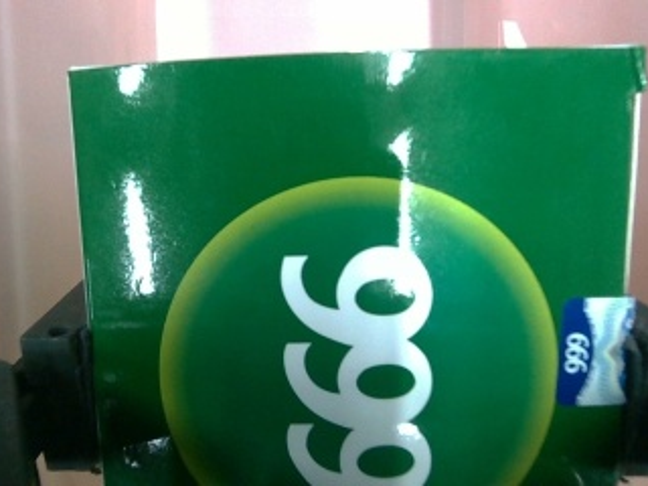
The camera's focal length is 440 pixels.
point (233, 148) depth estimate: 0.062 m
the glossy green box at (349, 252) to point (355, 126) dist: 0.018 m
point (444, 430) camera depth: 0.070 m
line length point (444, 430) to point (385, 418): 0.010 m
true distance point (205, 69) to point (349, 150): 0.023 m
